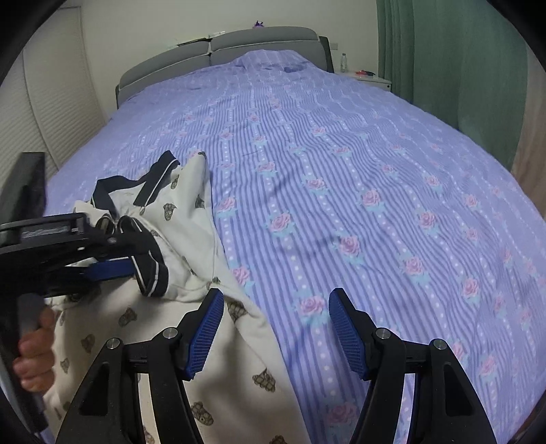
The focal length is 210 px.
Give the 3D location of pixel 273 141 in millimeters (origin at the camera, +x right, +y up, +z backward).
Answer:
(-3, 140, -295)

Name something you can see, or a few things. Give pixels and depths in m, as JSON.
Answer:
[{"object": "bedspread", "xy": [341, 178], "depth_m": 0.230}]

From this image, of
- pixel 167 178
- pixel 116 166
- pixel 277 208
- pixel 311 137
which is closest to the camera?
pixel 277 208

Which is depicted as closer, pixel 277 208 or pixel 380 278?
pixel 380 278

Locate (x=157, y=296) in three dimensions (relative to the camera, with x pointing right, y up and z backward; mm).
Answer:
(-99, -51, -151)

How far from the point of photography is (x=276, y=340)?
131 mm

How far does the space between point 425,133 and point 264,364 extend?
460 mm

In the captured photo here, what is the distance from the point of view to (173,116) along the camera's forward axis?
0.483m

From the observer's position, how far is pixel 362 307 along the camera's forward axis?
0.474 feet

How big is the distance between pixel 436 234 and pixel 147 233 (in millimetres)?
279

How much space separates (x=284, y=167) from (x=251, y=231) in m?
0.102

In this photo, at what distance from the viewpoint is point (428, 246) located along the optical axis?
16.4 cm

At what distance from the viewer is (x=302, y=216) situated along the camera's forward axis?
8.02 inches

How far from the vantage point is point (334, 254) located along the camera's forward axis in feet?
0.575

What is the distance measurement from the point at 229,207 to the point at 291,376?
0.171m

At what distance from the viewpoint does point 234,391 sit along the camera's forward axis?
0.369 ft

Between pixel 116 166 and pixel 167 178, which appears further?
pixel 116 166

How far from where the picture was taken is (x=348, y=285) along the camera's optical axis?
6.20 inches
